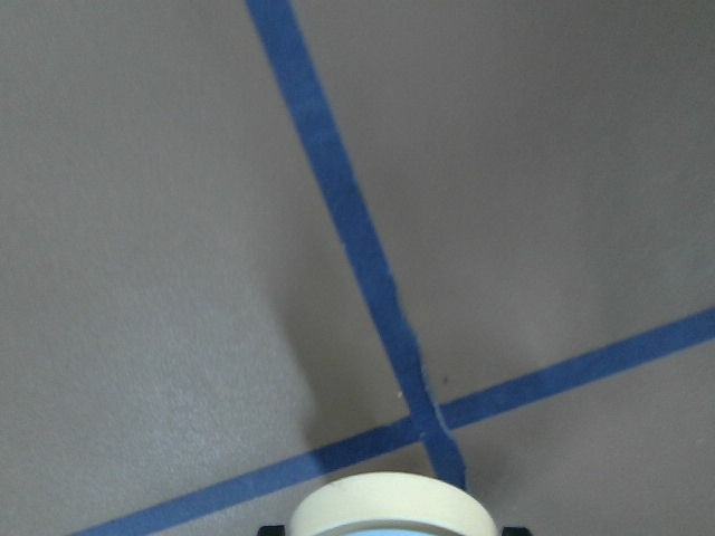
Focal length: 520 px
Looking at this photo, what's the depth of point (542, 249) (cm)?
It's roughly 14.8 cm from the lens.
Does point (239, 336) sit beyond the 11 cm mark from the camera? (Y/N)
Y
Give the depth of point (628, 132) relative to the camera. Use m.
Approximately 0.137 m.
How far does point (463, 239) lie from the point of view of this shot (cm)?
The camera is 14.7 cm from point (463, 239).
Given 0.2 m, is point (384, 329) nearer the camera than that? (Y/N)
Y
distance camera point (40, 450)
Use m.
Around 0.168 m.
